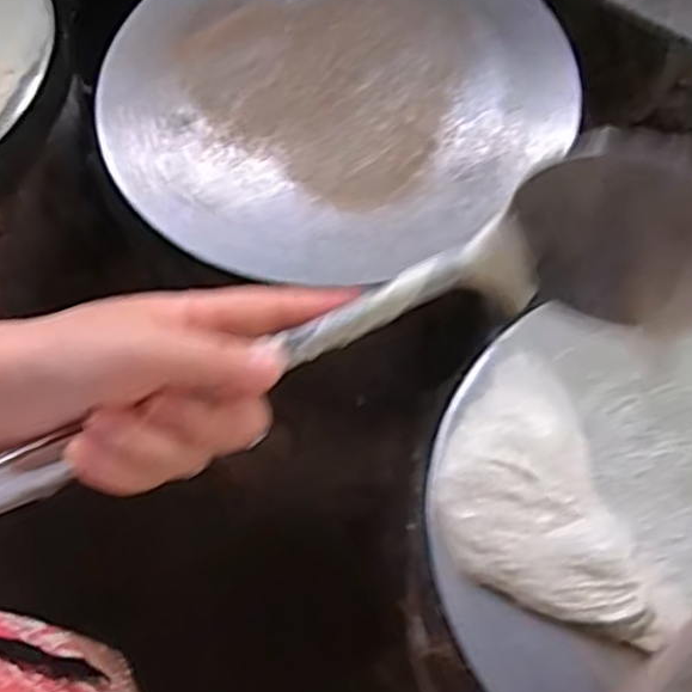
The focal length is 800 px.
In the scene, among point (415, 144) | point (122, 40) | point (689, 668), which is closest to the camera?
point (689, 668)

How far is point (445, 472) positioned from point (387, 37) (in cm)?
35.5

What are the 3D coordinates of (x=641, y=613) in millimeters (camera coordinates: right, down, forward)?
(176, 159, 474)

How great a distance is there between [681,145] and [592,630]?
31.9 centimetres

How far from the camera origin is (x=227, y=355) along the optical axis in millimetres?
297

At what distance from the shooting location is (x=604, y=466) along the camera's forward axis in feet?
1.74

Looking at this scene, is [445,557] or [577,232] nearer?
[577,232]

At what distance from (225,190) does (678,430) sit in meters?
0.36

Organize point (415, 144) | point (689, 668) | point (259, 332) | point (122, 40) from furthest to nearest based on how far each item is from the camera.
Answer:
point (122, 40), point (415, 144), point (689, 668), point (259, 332)

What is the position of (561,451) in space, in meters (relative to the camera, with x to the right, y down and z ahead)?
(0.140, 0.068, 0.519)

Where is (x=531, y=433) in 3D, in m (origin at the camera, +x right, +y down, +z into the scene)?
(0.122, 0.058, 0.527)

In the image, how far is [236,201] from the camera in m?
0.59

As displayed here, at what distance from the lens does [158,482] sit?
0.31m

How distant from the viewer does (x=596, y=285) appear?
0.35 meters

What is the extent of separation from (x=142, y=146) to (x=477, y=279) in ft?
1.22

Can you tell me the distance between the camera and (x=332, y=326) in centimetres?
31.8

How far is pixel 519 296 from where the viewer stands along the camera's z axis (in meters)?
0.34

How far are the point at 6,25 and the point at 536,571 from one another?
1.989 ft

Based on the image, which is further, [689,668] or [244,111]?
[244,111]

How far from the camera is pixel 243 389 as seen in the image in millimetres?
301

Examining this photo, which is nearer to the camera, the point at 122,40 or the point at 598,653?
the point at 598,653

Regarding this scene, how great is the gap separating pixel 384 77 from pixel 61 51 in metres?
0.28

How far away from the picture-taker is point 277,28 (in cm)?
64.7
